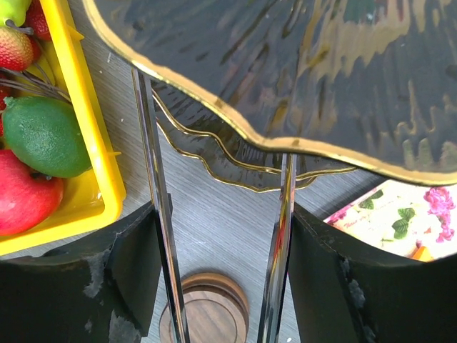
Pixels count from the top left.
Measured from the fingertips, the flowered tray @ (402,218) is twenty-four centimetres away.
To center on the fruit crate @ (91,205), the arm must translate left.
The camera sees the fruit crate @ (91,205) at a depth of thirty centimetres.
